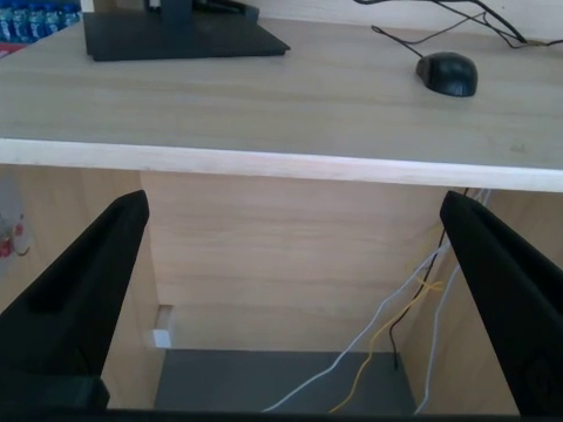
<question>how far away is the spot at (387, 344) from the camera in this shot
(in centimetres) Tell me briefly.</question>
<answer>Roughly 109.5 cm.</answer>
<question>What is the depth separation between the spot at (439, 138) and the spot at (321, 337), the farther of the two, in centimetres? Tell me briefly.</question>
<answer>I'd say 79.9 cm.</answer>
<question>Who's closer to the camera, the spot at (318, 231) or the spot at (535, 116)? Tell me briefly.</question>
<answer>The spot at (535, 116).</answer>
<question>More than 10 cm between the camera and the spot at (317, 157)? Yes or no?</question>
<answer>Yes.</answer>
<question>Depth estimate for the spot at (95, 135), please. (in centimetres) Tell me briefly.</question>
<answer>Looks like 25.1 cm.</answer>
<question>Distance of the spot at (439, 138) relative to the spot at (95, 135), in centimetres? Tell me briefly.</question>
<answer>That's roughly 24.9 cm.</answer>
